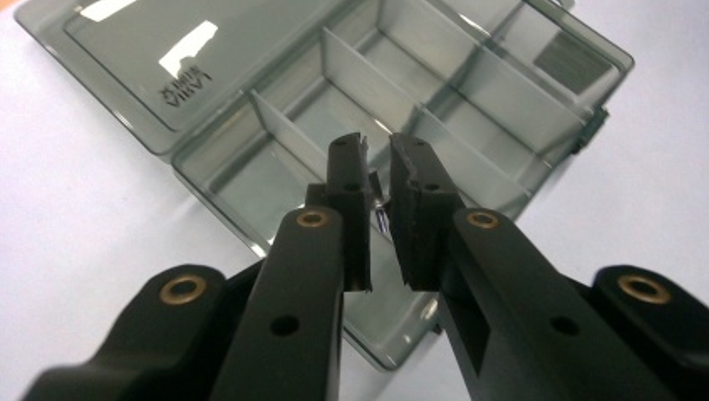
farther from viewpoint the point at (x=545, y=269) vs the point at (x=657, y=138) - the point at (x=657, y=138)
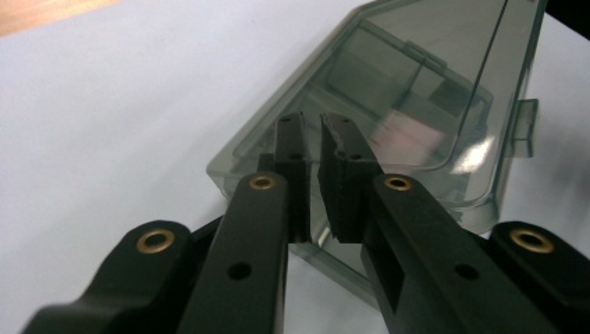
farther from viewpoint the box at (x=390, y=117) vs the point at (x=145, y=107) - the box at (x=390, y=117)
